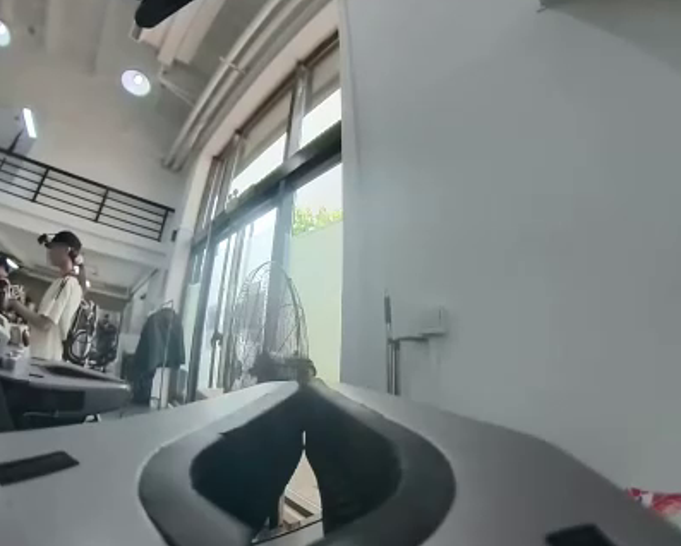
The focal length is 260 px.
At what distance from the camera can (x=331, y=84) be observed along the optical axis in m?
2.32

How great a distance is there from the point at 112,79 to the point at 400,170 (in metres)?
6.15

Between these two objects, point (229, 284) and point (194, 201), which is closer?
point (229, 284)

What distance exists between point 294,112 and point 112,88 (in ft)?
15.61

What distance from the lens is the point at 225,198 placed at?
137.93 inches

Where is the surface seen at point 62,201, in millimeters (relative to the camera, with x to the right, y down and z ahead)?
(-4946, -1204, 3002)

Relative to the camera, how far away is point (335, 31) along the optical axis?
247.6 centimetres

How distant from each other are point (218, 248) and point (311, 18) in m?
3.22

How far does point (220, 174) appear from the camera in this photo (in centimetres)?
400.5

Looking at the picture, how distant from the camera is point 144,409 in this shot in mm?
3016

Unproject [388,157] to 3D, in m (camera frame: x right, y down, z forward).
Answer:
(0.233, -0.532, 1.140)

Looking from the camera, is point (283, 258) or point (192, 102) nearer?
point (283, 258)

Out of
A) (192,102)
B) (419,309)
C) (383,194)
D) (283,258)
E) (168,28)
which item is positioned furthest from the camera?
(192,102)

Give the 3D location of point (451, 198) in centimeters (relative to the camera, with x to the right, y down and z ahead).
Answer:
(40.9, -26.3, 89.9)

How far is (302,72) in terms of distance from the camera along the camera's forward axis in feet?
9.24

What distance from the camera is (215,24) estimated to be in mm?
2607

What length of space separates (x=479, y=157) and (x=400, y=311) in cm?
62.8

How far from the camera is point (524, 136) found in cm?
75.0

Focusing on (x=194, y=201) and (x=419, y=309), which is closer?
(x=419, y=309)

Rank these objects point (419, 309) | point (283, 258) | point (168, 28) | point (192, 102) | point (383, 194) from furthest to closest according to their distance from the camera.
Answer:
point (192, 102), point (168, 28), point (283, 258), point (383, 194), point (419, 309)

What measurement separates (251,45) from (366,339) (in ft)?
13.17

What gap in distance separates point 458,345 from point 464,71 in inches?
45.08

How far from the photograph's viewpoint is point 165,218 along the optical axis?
4447 mm
